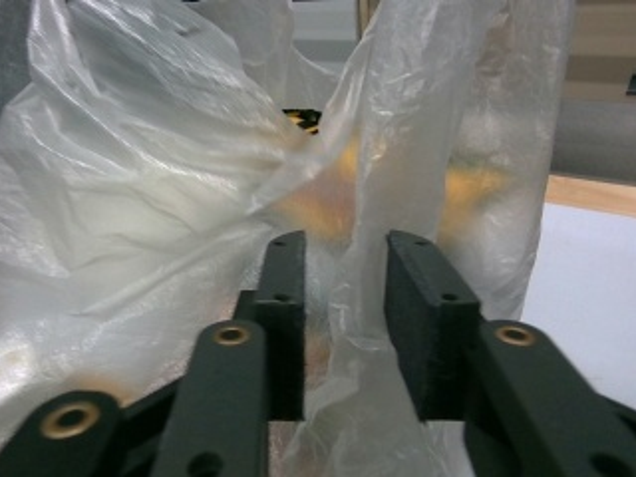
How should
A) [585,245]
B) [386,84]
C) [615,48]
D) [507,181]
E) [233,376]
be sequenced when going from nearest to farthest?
[233,376]
[386,84]
[507,181]
[585,245]
[615,48]

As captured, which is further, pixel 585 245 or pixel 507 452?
pixel 585 245

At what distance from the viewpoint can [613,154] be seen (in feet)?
5.350

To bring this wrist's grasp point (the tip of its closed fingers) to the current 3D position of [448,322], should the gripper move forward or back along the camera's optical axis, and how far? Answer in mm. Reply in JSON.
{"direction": "back", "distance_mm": 38}

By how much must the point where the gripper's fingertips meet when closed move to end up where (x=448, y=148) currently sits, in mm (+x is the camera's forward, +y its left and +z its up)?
(4, -28, 31)

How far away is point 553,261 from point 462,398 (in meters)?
0.357

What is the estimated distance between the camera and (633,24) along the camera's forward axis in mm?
1140

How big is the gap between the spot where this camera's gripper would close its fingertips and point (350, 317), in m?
0.019

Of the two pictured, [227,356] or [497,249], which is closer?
[227,356]

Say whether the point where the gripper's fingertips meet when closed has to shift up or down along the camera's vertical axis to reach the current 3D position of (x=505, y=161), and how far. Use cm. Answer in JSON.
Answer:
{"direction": "up", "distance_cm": 3.1}

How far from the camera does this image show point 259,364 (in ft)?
0.207

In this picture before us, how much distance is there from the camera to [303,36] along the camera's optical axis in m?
1.563

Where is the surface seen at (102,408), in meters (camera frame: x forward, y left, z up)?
(0.058, 0.029, -0.023)

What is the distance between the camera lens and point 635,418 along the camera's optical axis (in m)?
0.063

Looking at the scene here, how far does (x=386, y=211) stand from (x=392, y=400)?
59mm

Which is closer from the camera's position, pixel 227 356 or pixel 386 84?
pixel 227 356

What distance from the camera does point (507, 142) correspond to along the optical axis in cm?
14.0

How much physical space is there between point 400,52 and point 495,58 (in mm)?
43

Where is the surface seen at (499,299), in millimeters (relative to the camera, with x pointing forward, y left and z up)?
(143, -60, -20)

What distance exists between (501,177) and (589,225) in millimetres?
341

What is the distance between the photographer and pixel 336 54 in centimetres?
154.5

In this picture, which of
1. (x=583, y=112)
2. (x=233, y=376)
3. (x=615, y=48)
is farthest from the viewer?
(x=583, y=112)

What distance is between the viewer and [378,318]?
122 mm

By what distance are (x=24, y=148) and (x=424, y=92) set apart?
17.3cm

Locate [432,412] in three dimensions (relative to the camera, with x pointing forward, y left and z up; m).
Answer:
(0.081, -0.021, -0.032)

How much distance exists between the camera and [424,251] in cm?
9.5

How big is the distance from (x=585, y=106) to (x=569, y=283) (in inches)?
78.08
